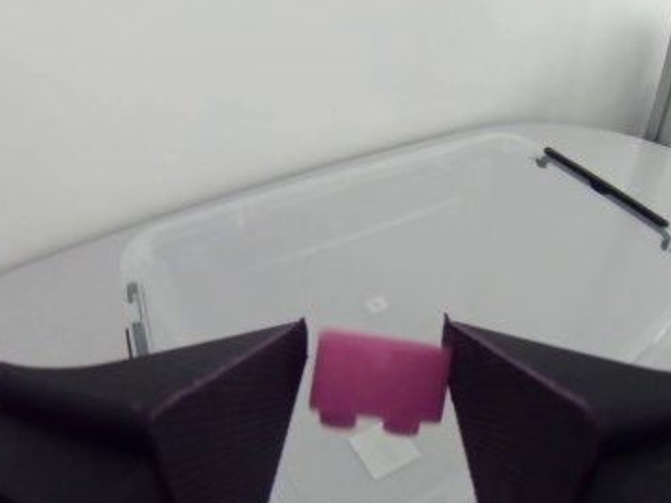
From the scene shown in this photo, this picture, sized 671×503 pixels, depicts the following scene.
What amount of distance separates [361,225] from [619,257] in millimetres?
173

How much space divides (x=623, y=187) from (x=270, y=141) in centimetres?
54.8

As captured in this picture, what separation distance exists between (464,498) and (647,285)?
7.60 inches

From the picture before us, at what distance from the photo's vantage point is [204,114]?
0.49 metres

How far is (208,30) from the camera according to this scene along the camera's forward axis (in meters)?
0.43

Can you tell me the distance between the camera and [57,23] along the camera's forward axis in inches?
13.33

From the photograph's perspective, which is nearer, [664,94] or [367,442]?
[367,442]

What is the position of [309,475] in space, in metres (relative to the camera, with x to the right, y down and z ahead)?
(-0.022, 0.163, 0.278)

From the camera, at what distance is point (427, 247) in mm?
307

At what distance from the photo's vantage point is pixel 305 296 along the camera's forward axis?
0.28m

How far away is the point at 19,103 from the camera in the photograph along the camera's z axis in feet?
1.20

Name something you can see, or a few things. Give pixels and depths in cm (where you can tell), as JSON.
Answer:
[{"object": "red duplo brick", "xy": [376, 388], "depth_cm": 9.6}, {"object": "clear container", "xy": [542, 270]}]

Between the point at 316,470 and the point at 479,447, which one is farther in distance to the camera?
the point at 316,470

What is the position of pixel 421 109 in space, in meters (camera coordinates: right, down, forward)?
(0.138, -0.231, 0.651)

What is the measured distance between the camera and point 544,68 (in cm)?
73.3

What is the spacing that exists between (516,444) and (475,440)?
20 millimetres

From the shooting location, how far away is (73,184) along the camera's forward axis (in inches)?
17.90

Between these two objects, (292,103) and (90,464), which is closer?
(90,464)
